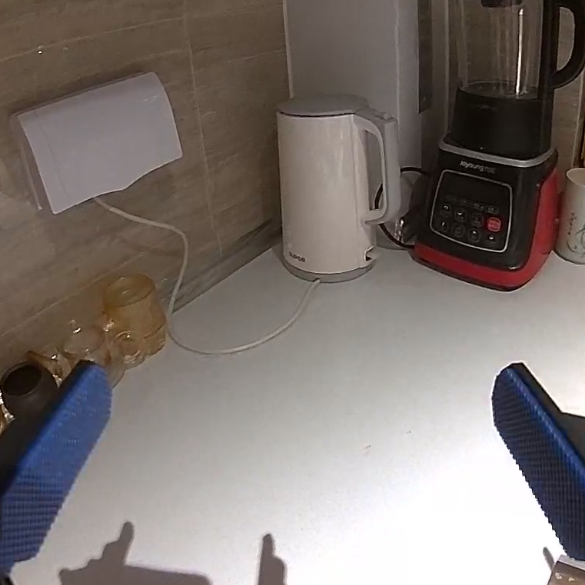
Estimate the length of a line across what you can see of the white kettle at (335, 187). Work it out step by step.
True span ≈ 17.1 cm
Opposite edges: (280, 190), (400, 185)
Span in pixels = √((400 − 280)² + (190 − 185)²) = 120 px
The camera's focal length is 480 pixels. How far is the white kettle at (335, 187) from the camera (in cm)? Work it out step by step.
Depth = focal length × true span ÷ span in pixels = 480 × 17.1 ÷ 120 = 68.4 cm
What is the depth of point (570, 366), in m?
0.496
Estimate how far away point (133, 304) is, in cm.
55.2
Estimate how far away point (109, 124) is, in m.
0.487
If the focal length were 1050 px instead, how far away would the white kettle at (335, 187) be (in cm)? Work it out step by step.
Depth = focal length × true span ÷ span in pixels = 1050 × 17.1 ÷ 120 = 149.6 cm
